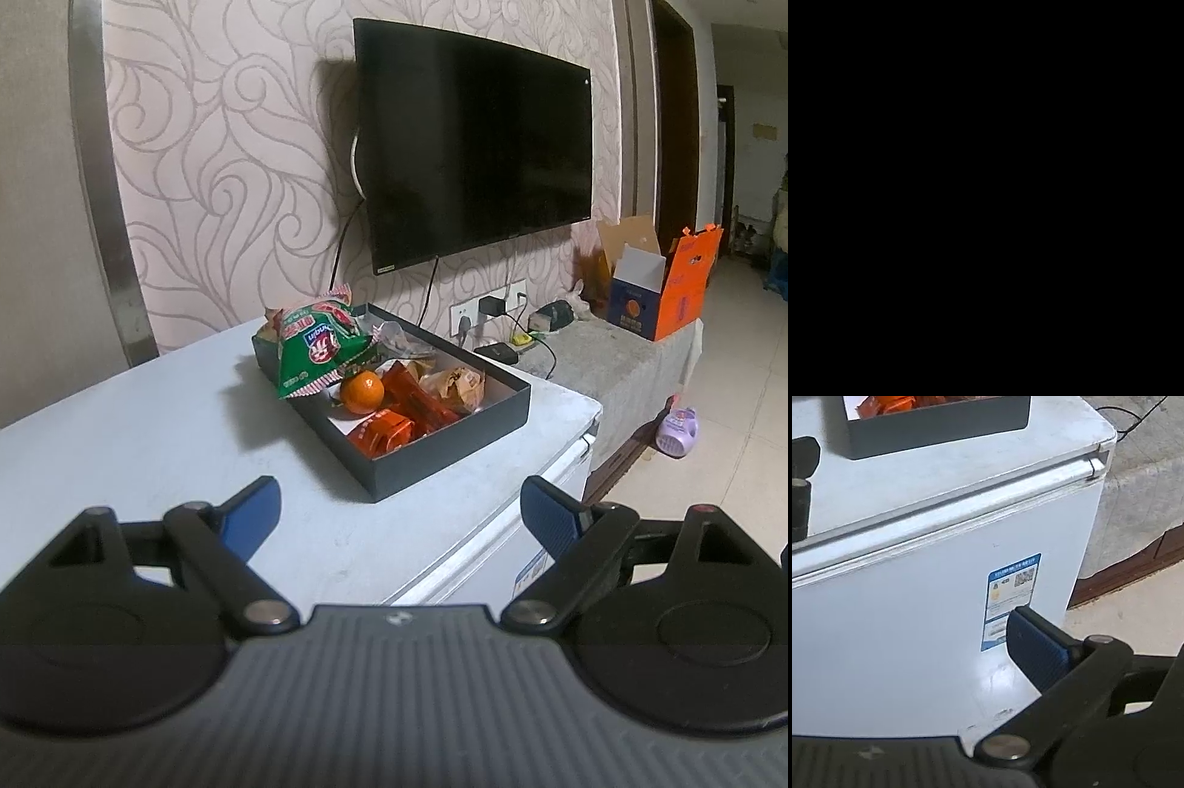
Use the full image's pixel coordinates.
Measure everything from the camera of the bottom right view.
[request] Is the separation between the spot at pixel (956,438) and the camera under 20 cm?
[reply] no
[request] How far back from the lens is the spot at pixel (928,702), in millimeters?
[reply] I'd say 660 mm.
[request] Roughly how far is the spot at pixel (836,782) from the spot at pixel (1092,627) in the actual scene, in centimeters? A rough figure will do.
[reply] 123 cm or so.
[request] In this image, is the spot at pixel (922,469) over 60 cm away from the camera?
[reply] no
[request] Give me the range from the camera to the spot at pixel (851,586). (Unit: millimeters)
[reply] The camera is 395 mm from the spot at pixel (851,586).
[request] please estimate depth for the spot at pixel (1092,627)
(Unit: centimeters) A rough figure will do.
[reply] About 124 cm from the camera.
